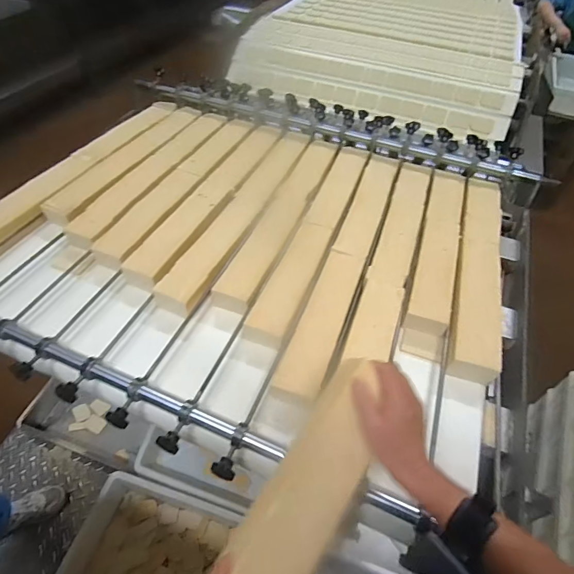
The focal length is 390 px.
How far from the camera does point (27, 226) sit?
88.7cm

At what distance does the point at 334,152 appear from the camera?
1091 mm

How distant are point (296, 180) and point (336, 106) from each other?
50.4 centimetres

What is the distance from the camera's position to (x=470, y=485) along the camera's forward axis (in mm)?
574

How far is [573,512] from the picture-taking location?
3.399 ft

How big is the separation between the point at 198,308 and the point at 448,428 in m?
0.486

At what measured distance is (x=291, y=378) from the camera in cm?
62.9

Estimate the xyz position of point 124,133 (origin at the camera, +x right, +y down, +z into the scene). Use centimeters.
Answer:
(-45.9, -43.5, 109.5)

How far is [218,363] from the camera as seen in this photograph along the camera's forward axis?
66.8 cm

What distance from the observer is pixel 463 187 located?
1.000m

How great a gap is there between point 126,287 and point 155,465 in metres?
0.872

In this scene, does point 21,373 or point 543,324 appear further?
point 543,324

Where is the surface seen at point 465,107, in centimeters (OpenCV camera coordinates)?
(65.6, -65.8, 141.9)

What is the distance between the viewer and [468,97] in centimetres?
141.6

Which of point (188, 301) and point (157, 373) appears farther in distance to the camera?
point (188, 301)

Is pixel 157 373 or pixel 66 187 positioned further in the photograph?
pixel 66 187

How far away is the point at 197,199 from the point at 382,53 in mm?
1180

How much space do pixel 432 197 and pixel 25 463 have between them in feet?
5.418

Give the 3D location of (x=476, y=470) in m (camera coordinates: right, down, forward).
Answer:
(0.290, 0.280, 0.591)

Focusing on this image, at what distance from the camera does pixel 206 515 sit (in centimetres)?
128.5

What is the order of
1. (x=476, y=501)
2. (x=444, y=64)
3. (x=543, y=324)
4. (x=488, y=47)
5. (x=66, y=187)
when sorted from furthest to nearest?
(x=543, y=324) > (x=488, y=47) > (x=444, y=64) > (x=66, y=187) > (x=476, y=501)

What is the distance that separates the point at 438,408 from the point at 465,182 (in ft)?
2.146

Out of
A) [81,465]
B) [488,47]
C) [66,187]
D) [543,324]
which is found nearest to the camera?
[66,187]
